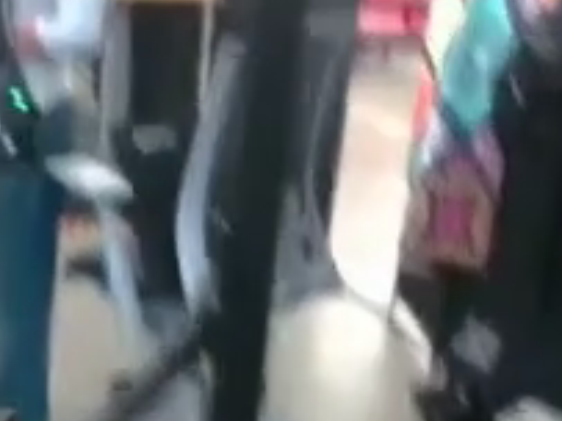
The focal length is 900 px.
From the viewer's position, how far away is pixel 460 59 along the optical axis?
2.687m

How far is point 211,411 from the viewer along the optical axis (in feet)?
2.188

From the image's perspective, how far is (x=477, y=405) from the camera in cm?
78.4

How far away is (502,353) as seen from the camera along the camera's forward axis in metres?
0.776

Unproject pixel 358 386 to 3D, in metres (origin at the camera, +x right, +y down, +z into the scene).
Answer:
(0.237, 0.549, 2.768)

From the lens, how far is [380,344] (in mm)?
3073

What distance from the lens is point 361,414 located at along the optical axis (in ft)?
8.588

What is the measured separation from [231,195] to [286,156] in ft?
0.150

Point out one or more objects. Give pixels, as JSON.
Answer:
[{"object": "person", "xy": [26, 40]}]

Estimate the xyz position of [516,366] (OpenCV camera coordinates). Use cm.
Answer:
(20.5, 13.8, 78.9)

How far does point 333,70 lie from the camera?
6.745 ft

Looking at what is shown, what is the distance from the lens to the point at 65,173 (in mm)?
1897
